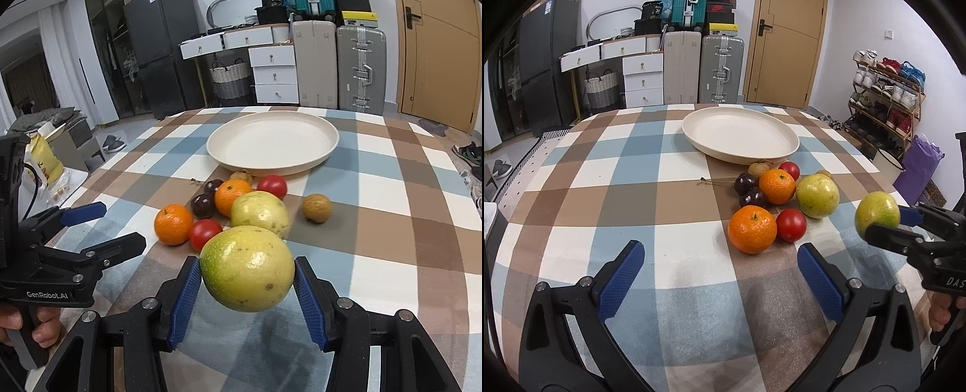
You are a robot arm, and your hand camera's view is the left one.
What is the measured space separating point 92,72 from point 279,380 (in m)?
4.269

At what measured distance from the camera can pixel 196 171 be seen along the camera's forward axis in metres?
0.352

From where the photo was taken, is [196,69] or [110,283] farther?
[196,69]

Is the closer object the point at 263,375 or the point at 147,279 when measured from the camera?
the point at 263,375

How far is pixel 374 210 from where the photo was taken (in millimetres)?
222

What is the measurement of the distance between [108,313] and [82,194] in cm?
32.2

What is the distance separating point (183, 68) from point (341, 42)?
1.700 metres

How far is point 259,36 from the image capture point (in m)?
1.482

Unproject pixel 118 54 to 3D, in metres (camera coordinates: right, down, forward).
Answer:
(-1.833, -2.136, 2.331)

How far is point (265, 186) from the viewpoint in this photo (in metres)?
0.250

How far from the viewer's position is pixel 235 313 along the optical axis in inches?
6.52

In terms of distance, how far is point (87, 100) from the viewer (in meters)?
2.986

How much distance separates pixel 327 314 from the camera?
2.62 inches

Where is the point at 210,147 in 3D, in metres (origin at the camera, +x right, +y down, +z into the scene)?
(-0.050, -0.081, 0.348)

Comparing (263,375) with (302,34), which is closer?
(263,375)

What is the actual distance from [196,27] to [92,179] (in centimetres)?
269.5

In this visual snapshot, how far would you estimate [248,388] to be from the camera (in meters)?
0.113

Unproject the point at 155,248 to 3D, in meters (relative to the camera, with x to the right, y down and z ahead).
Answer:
(-0.102, 0.060, 0.238)

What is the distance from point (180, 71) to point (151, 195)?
235.6 centimetres

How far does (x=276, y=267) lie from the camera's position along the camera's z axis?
10.0cm

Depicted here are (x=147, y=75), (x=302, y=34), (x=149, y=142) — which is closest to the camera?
(x=149, y=142)

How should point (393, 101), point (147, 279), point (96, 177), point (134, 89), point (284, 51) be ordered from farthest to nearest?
point (134, 89) → point (393, 101) → point (284, 51) → point (96, 177) → point (147, 279)

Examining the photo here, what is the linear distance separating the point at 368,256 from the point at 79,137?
7.280 feet
